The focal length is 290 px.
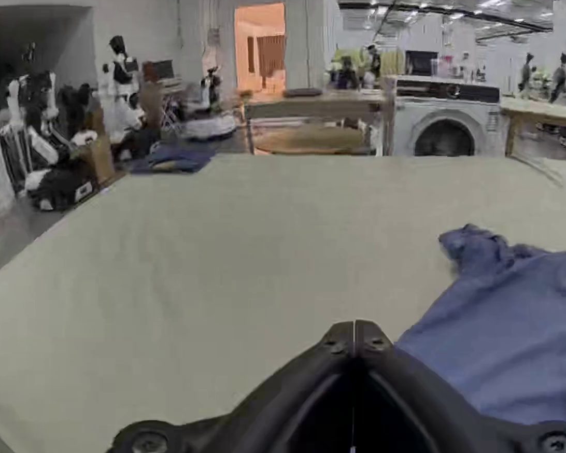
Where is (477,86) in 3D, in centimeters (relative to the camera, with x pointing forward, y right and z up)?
(112.6, 94.8, 69.7)

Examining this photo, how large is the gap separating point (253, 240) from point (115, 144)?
3444 millimetres

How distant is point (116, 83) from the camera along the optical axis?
3.007 meters

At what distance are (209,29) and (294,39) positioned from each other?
5.973 ft

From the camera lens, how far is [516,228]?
0.511 metres

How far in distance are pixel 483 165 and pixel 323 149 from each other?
3.092ft

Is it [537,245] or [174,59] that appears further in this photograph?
[174,59]

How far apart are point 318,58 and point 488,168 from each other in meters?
5.683

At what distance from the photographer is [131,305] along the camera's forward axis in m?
0.443

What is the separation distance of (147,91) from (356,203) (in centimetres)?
489.3

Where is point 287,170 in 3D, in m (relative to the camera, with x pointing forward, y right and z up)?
(0.953, 0.014, 0.182)

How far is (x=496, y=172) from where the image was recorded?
0.792 m

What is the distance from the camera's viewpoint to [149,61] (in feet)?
14.476

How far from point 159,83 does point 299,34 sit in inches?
117.11

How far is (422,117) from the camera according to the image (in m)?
1.283

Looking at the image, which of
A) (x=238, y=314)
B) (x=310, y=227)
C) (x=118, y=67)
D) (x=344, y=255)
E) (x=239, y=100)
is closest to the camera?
(x=238, y=314)

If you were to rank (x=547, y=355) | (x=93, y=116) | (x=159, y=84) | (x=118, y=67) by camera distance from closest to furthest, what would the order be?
1. (x=547, y=355)
2. (x=118, y=67)
3. (x=93, y=116)
4. (x=159, y=84)

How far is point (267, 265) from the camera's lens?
0.518 m

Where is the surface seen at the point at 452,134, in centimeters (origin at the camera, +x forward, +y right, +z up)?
(131.5, 87.8, 47.9)

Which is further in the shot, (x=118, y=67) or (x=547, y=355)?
(x=118, y=67)

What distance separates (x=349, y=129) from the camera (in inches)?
80.08

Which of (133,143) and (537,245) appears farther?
(133,143)

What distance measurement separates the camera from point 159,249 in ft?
1.918
